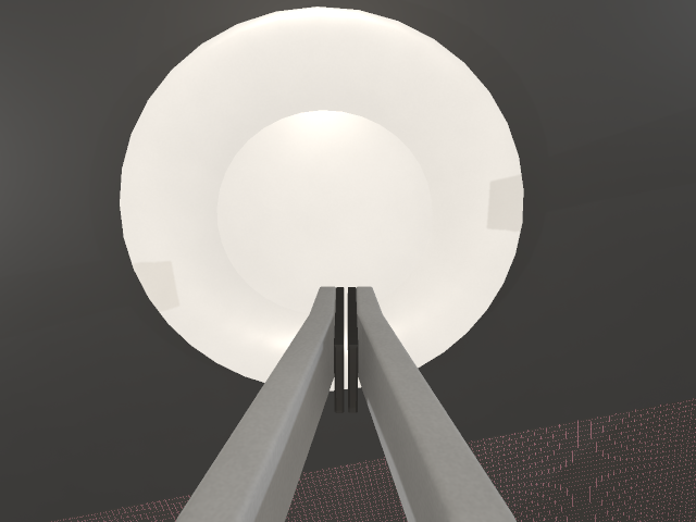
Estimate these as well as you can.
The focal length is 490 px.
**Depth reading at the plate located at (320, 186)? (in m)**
0.214 meters

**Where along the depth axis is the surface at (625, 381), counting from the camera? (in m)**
0.272 meters

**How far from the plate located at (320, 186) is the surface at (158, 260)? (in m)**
0.077 meters

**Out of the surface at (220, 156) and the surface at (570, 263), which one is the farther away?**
The surface at (570, 263)

